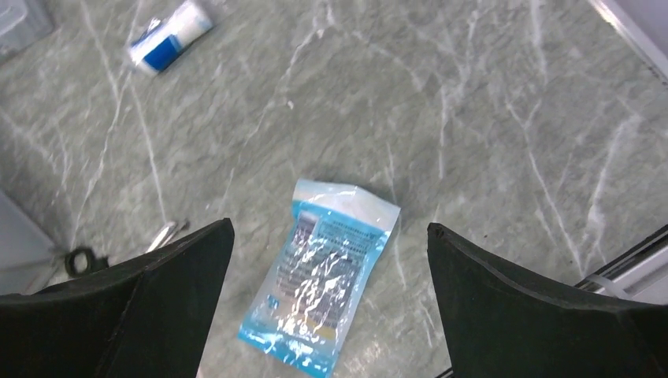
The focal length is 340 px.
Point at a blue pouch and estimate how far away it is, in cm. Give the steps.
Location: (295, 326)
Endpoints: (279, 358), (353, 186)
Size in pixels = √((353 − 279)² + (358 − 186)²) = 187 px
True size ≈ 17.4 cm
Distance from the camera = focal length × true size ÷ size in pixels = 340 × 17.4 ÷ 187 = 31.6 cm
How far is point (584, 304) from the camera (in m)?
0.061
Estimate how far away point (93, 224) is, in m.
0.356
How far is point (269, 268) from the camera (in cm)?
32.7
